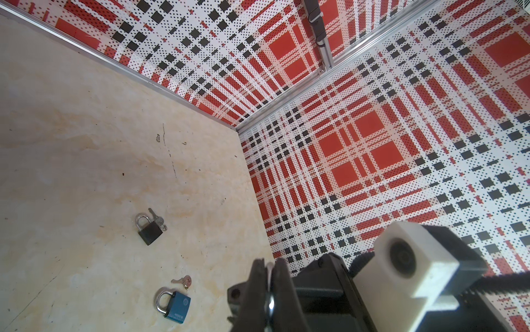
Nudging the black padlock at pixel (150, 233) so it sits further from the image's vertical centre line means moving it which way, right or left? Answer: Left
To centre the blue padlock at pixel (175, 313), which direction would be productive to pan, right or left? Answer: Left
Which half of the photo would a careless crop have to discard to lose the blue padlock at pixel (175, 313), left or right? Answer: Left
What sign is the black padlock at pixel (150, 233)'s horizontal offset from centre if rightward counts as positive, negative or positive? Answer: Negative
